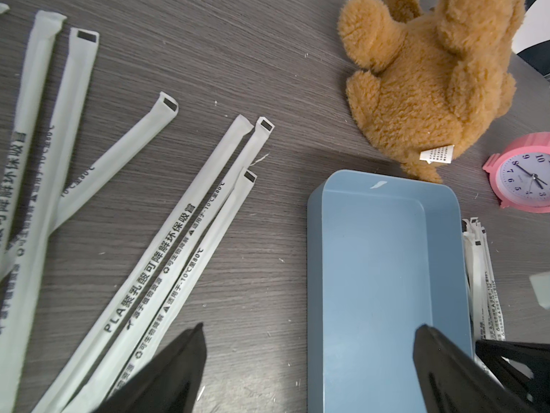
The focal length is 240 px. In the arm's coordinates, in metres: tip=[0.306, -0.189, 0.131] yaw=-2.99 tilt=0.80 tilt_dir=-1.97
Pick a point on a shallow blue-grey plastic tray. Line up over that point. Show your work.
Shallow blue-grey plastic tray: pixel (386, 270)
Spot straight below the gripper: (236, 299)
Gap right in the picture ≈ 0.158 m
Gap up in the picture ≈ 0.018 m
Picture right, in the arm's axes = (cos(yaw), sin(yaw)) = (cos(-2.99), sin(-2.99)) = (-0.989, -0.151)
Picture up, in the arm's axes = (-sin(yaw), cos(yaw)) = (0.151, -0.989)
Move = gap right × picture right + gap up × picture up = 0.158 × (-0.989, -0.151) + 0.018 × (0.151, -0.989) = (-0.154, -0.042) m
Goal = tip + move = (0.306, -0.189) + (-0.154, -0.042) = (0.152, -0.231) m
Distance to move = √((-0.154)² + (-0.042)²) = 0.160 m
Lined up already (within 0.02 m)? 0.160 ≥ 0.02, so no
